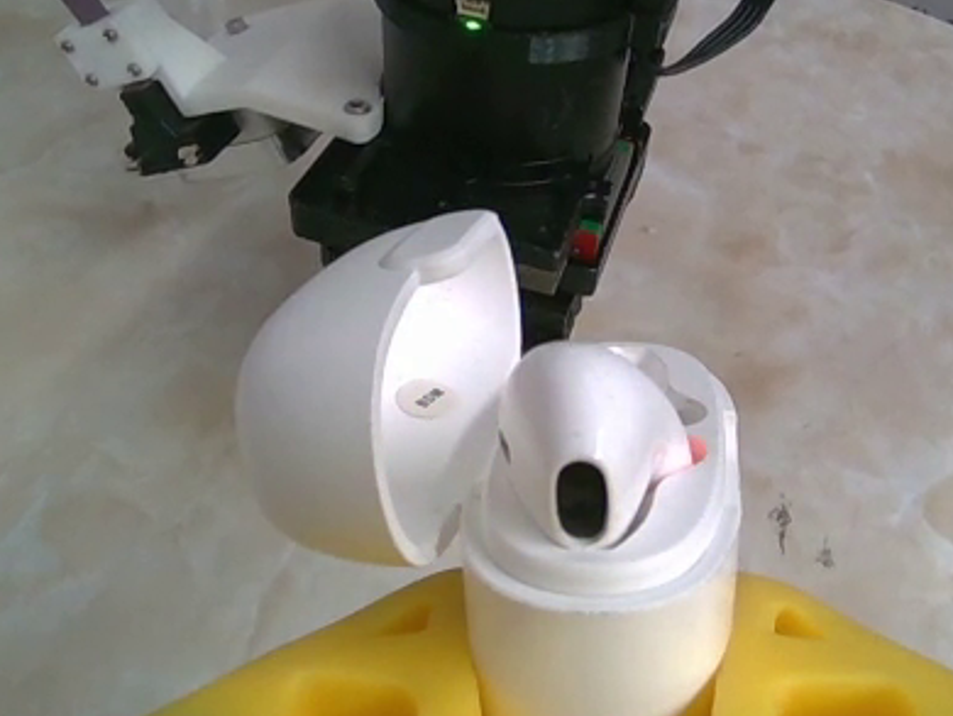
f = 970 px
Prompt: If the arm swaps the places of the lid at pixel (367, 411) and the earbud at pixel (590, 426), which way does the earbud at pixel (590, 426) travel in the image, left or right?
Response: Left.

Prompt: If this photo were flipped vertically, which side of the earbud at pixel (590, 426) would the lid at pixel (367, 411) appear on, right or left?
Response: Left.

